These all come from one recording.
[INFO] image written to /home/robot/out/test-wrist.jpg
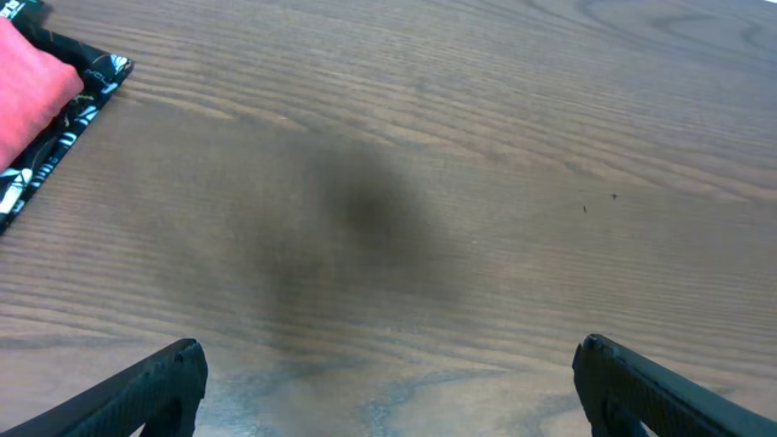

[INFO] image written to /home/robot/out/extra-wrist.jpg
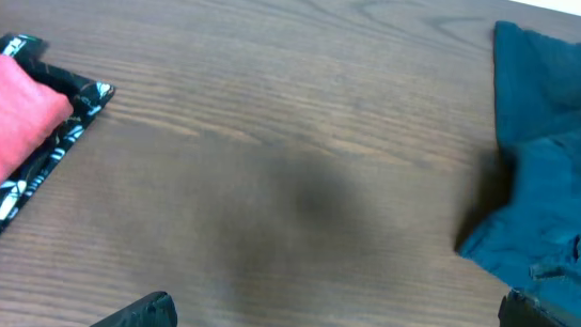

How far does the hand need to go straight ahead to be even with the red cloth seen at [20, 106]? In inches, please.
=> 7.1 inches
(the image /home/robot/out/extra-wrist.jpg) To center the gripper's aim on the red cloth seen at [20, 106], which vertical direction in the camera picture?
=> Up
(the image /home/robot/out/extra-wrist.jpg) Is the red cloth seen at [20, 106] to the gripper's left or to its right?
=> Left
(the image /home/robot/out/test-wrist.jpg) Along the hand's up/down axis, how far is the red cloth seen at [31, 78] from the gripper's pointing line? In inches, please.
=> Up by 1.7 inches
